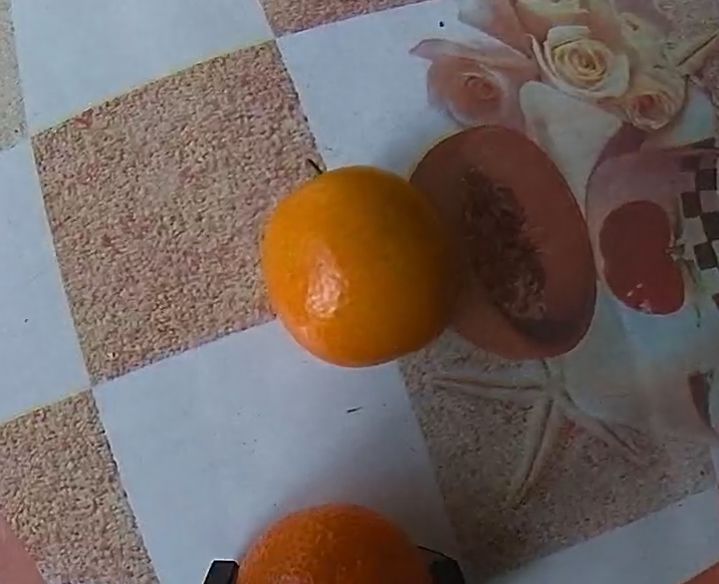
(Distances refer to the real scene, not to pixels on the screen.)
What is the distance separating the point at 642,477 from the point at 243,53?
0.13m

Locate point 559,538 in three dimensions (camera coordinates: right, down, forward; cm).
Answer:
(4.4, 5.1, 12.0)

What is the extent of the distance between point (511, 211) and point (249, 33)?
2.95 inches

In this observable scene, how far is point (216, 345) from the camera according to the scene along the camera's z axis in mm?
127

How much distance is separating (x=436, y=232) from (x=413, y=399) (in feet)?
0.13

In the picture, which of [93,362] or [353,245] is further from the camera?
[93,362]

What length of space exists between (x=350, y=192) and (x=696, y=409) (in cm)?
9.2

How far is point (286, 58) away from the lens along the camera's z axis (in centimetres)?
13.9

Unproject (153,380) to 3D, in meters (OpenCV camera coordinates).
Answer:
(-0.044, 0.018, 0.125)

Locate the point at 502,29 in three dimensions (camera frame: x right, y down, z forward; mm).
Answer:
(35, -67, 142)

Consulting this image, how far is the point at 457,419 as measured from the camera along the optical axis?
124 millimetres

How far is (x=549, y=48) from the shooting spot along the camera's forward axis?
14.1 cm

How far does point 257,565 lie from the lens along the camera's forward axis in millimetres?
94

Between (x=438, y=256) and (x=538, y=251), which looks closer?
(x=438, y=256)

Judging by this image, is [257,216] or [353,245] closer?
[353,245]

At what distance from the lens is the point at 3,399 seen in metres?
0.12

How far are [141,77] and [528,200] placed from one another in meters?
0.10

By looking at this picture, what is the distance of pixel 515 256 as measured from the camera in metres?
0.13

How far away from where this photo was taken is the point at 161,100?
0.14 meters

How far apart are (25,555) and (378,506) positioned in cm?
8.2

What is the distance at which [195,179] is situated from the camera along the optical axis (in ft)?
0.44
